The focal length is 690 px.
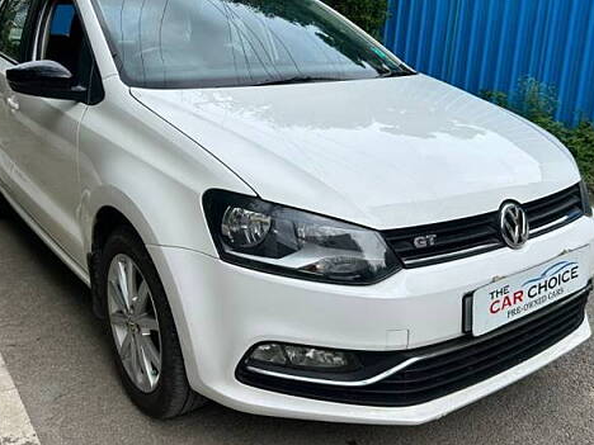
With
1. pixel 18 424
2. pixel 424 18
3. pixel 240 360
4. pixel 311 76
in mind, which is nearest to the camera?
pixel 240 360

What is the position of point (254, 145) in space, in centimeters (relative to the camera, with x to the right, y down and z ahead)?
(-14, -25, 223)

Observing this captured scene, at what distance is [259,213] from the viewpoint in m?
2.05

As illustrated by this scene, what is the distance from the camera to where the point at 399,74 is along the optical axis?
352cm

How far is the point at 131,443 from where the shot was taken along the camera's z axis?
2.48 meters

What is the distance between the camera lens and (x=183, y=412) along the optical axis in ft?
8.08

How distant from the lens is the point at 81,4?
3.11 metres

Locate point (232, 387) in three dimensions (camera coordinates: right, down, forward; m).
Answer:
(-0.20, 0.51, 2.15)

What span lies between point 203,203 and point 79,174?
0.94 metres

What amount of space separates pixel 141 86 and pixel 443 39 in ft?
18.2

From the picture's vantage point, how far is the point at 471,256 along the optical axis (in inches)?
85.1

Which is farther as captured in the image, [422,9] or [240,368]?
[422,9]

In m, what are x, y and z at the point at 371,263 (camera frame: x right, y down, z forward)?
(0.22, 0.12, 2.03)

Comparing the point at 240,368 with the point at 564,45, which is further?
the point at 564,45

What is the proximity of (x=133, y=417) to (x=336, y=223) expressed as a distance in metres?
1.20

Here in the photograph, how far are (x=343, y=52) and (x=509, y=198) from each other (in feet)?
4.93

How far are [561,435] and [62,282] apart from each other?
267 cm

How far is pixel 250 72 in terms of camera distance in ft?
9.89

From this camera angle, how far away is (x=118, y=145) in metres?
2.53

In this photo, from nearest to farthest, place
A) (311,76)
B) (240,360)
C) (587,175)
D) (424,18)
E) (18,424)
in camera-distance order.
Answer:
1. (240,360)
2. (18,424)
3. (311,76)
4. (587,175)
5. (424,18)

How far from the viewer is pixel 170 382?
2357mm

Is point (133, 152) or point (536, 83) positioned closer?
point (133, 152)

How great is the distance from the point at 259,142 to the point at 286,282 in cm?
51
